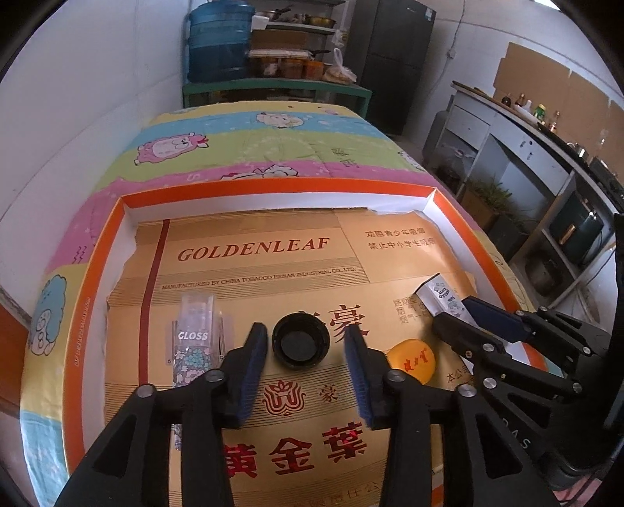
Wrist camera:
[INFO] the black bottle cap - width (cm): 3.0
